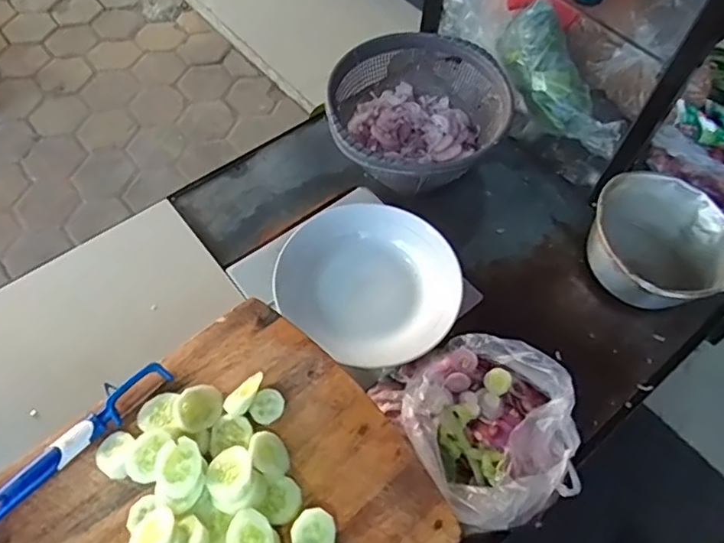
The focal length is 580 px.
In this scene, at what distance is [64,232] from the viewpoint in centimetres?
187.4

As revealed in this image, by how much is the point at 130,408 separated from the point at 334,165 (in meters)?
0.46

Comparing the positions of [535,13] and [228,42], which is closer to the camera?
[535,13]

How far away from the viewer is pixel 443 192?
0.83m

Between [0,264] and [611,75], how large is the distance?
1802 millimetres

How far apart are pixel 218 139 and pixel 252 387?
1.74 meters

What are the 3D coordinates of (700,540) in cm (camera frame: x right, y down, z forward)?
(75.5, 59.8, 136.6)

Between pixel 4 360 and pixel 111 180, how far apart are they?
4.803 feet

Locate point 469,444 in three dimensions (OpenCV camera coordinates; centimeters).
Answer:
(11.0, 17.7, 61.5)

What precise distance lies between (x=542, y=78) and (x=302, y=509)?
62.9 cm

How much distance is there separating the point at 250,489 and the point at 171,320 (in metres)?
0.31

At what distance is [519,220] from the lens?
819 millimetres

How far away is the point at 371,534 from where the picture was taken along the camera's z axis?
46.5 cm

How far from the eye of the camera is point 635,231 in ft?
2.64

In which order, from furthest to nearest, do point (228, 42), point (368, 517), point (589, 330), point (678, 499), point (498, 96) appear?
point (228, 42)
point (678, 499)
point (498, 96)
point (589, 330)
point (368, 517)

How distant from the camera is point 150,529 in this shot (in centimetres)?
44.1

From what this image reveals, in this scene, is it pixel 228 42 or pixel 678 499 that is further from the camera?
pixel 228 42

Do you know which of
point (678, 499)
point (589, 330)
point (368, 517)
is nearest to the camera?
point (368, 517)

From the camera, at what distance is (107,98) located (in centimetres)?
220.9

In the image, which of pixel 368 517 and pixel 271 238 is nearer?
pixel 368 517

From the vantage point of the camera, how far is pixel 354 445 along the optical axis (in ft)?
1.64

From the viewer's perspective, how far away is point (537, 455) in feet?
1.96

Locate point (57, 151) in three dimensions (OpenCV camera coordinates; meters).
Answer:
(-1.099, -0.435, 2.043)
